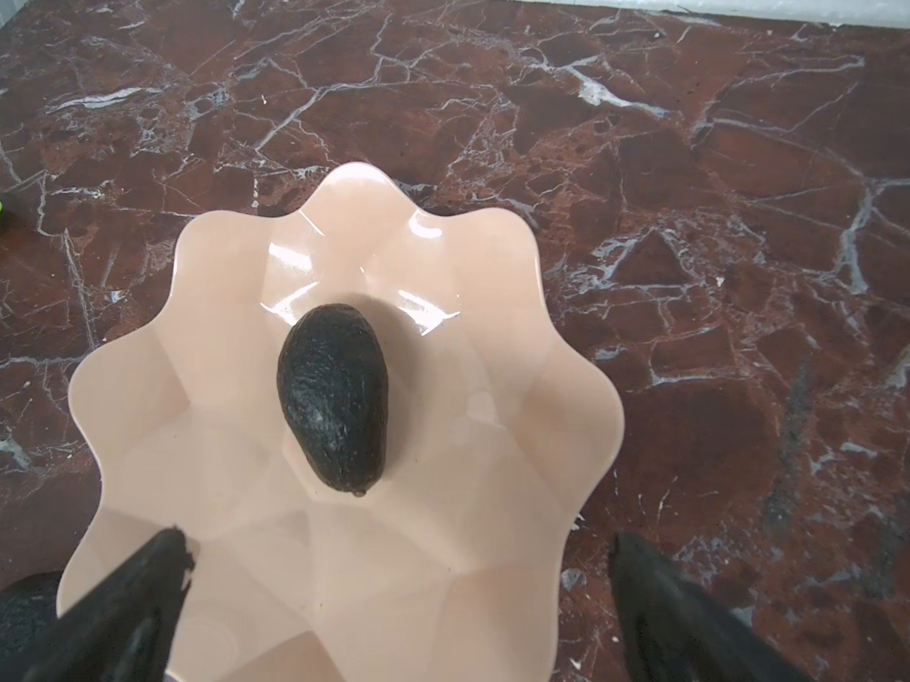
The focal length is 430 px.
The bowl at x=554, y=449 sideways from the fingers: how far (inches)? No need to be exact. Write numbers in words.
right three inches
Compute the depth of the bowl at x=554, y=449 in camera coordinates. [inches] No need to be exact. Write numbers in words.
seven inches
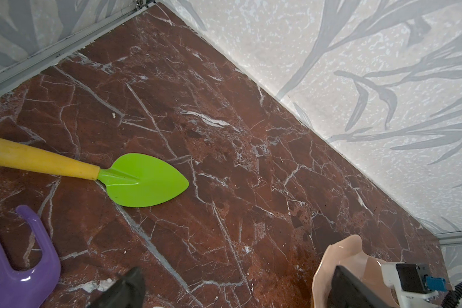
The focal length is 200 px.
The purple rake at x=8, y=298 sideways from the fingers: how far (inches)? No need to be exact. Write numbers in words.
left eight inches
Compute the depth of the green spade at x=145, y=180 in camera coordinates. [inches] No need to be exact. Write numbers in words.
eleven inches
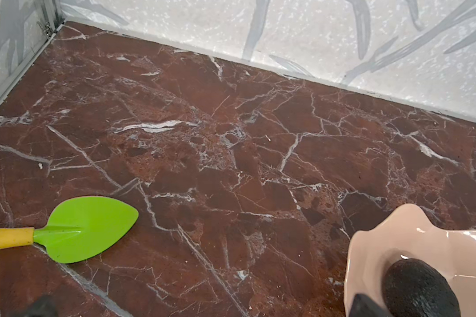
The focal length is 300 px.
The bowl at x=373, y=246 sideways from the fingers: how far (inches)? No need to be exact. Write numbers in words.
right eight inches
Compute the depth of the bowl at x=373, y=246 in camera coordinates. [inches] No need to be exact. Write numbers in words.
thirteen inches
